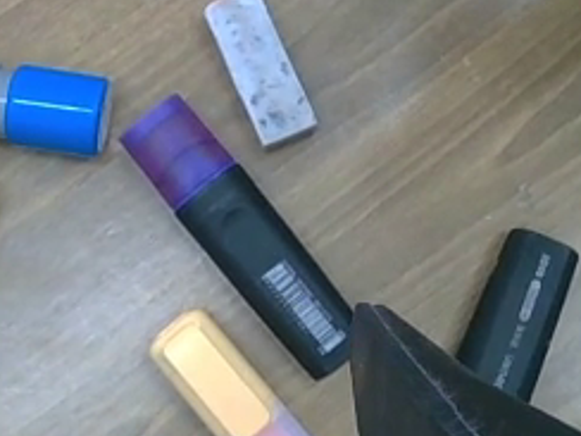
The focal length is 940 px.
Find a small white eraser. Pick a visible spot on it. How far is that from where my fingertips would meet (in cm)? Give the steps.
Where the fingertips would meet: at (163, 324), depth ~ 14.9 cm
Small white eraser: at (275, 98), depth ~ 31.7 cm
Ahead = object depth - fingertip depth = 31.7 - 14.9 = 16.8 cm
Right of the fingertips ~ 3.0 cm
Down from the fingertips ~ -5.5 cm
Distance = sqrt(ahead**2 + right**2 + down**2) = sqrt(16.8**2 + 3.0**2 + (-5.5)**2) = 17.9 cm
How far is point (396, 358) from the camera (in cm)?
11.8
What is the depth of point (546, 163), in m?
0.320
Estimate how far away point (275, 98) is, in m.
0.317
